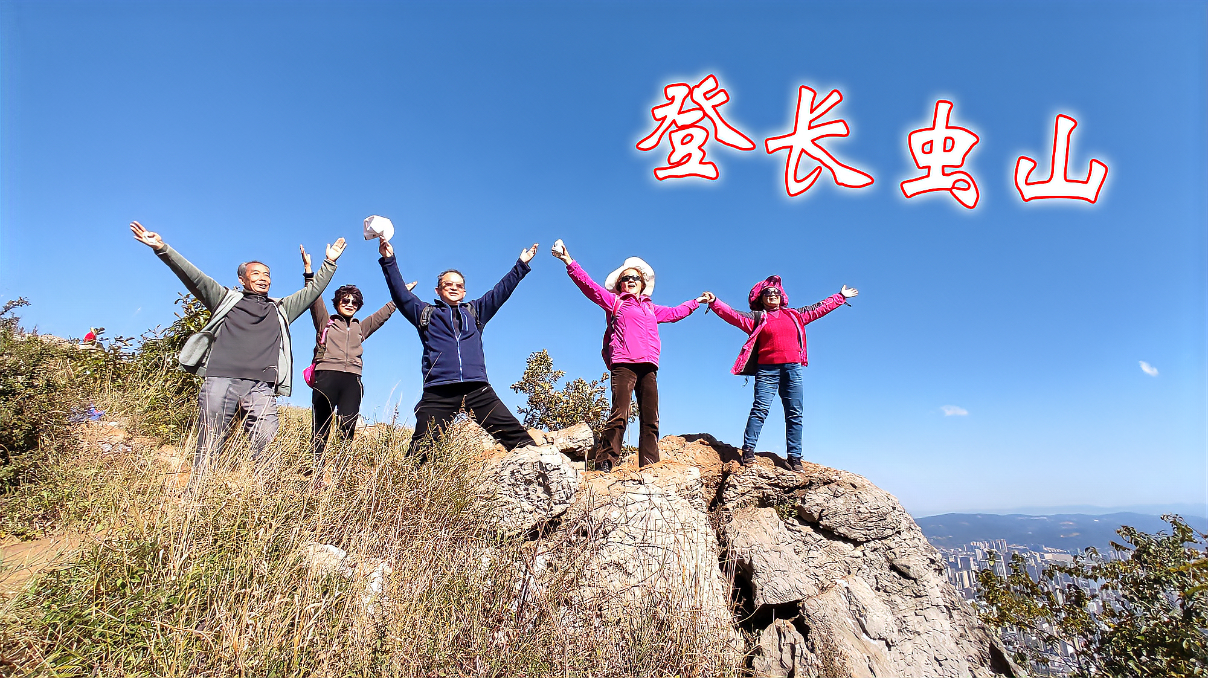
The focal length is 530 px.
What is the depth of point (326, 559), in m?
3.111
